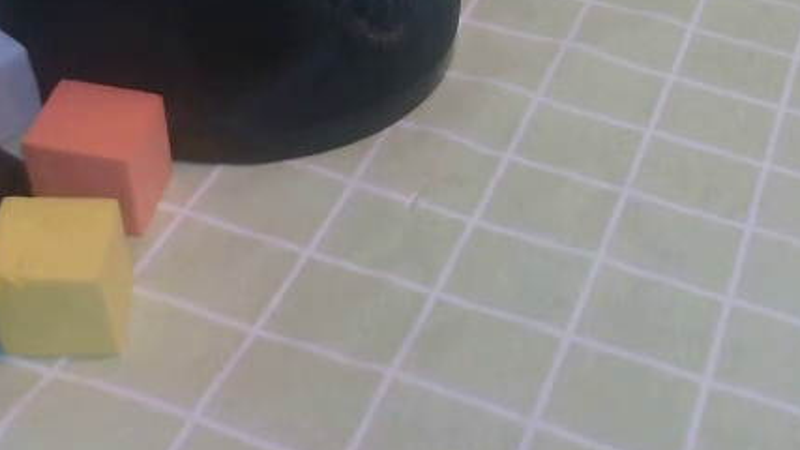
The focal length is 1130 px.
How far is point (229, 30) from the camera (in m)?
0.40
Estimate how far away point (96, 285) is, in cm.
34.4
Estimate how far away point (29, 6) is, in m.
0.40
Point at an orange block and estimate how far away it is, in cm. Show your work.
Pixel: (94, 145)
Edges: (36, 120), (171, 175)
Span in pixels = √((171 - 36)² + (175 - 120)²) = 146 px
True span ≈ 5.2 cm
Depth = focal length × true span / span in pixels = 1130 × 5.2 / 146 = 40.2 cm
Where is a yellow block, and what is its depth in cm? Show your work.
Pixel: (57, 276)
Edges: (56, 199), (56, 357)
Span in pixels = 357 - 199 = 158 px
True span ≈ 5.0 cm
Depth = focal length × true span / span in pixels = 1130 × 5.0 / 158 = 35.8 cm
